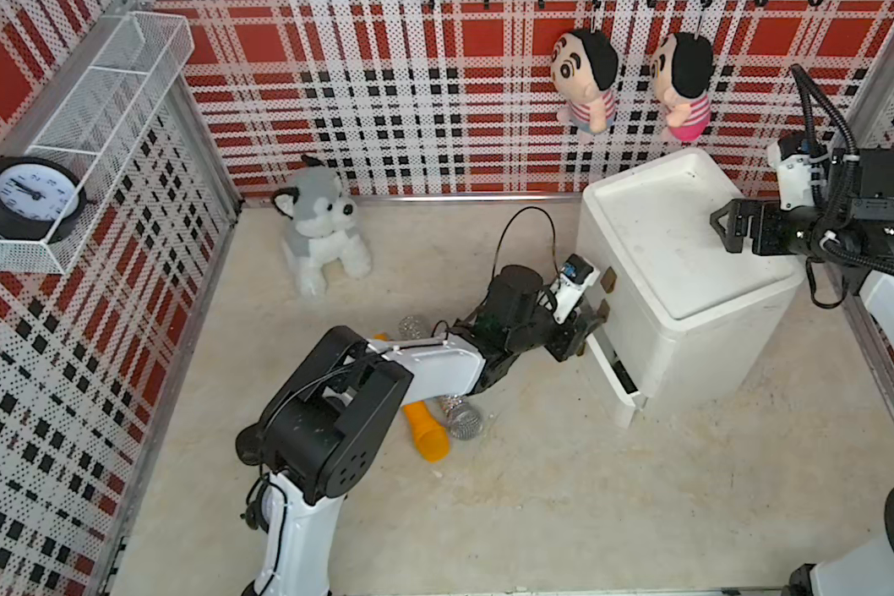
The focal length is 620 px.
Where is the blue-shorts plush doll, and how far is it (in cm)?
(586, 63), 93.0 cm
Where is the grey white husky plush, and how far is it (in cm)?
(317, 240), 102.7 cm
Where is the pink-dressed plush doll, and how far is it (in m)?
(681, 68), 0.937 m
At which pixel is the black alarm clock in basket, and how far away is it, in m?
(29, 197), 0.649 m
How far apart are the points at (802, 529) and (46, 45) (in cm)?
117.3
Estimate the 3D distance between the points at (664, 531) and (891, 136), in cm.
76.6
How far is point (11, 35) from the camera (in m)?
0.721
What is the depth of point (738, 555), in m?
0.827
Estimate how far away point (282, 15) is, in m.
0.969
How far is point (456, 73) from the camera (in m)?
1.072
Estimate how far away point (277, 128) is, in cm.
114.6
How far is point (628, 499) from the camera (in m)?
0.870
